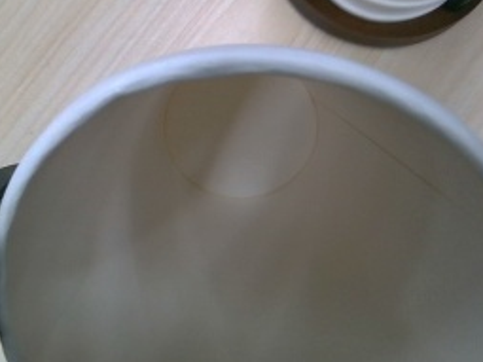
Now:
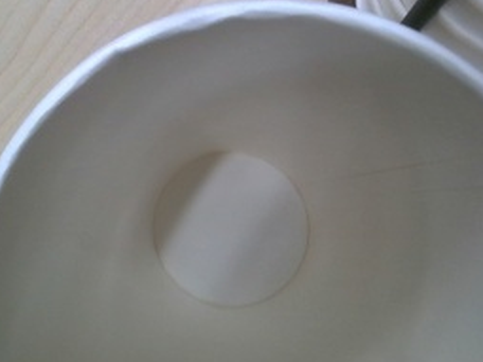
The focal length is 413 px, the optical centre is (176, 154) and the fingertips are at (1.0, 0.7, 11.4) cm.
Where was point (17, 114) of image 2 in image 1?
[13, 46]
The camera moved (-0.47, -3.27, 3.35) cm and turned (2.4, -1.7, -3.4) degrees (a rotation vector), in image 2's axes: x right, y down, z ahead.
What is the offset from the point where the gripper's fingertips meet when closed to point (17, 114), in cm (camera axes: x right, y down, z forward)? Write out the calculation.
Same point in image 1: (13, 46)
Lens distortion: small
Without the rotation = (13, 46) rotated by (-2.4, 1.7, 3.4) degrees = (35, 56)
Shift in y = 56 - 114 = -58 px
Pixels from centre = 56 - 154 = -98 px
Depth = (focal length * move down - pixels from centre * move ahead) / shift = (413 * (-3.27) - (-98) * 3.35) / (-58) = (-1350.51 - (-328.3)) / (-58) = -1022.21 / (-58) = 17.6 cm
Right of the camera = (x - centre x) * depth / focal length = (17 - 176) * 17.6 / 413 = -6.8 cm
Down from the camera = (y - centre y) * depth / focal length = (114 - 154) * 17.6 / 413 = -1.7 cm
Offset = (right, down, depth) - fingertips = (-6.8, -1.7, 17.6) - (1.0, 0.7, 11.4) = (-7.8, -2.4, 6.2) cm
If I closed now, would that point be between the fingertips? no
